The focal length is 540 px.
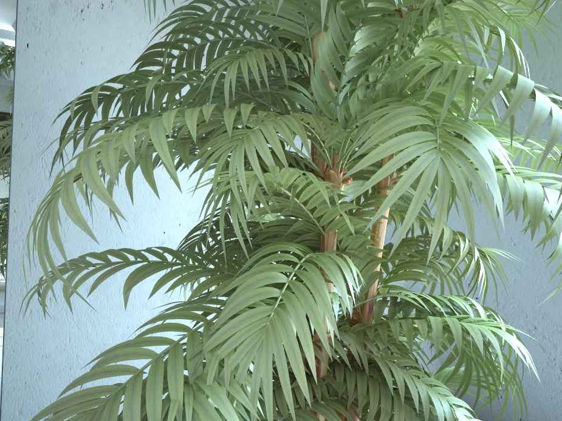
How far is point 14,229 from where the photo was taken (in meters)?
1.60

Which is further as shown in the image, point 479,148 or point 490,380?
point 490,380

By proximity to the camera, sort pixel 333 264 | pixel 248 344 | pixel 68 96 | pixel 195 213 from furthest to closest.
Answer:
1. pixel 195 213
2. pixel 68 96
3. pixel 333 264
4. pixel 248 344

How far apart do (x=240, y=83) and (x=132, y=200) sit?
0.25 meters

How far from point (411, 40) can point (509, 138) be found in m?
0.34

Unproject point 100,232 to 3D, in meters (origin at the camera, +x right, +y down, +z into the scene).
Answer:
(-0.58, 0.07, 1.74)

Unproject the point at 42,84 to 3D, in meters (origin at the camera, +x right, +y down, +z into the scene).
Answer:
(-0.72, -0.38, 1.62)

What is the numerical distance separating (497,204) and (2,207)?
1.50 meters

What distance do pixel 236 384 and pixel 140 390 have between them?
10 cm

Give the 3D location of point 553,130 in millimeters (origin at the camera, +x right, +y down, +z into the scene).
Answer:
(230, -67, 458)

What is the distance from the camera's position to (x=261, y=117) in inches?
26.2

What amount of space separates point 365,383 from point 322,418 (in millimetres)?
109

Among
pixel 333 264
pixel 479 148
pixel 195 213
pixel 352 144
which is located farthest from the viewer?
pixel 195 213

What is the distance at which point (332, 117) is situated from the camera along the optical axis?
2.70 ft

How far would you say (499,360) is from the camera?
2.31 metres

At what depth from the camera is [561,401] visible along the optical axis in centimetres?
215

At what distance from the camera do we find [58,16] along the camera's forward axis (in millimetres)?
1630

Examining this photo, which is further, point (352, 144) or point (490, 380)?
point (490, 380)

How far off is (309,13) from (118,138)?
1.22ft

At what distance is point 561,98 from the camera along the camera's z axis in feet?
1.69

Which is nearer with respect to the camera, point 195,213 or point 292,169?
point 292,169

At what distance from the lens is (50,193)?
551 millimetres

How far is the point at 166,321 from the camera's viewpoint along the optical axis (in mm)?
1879
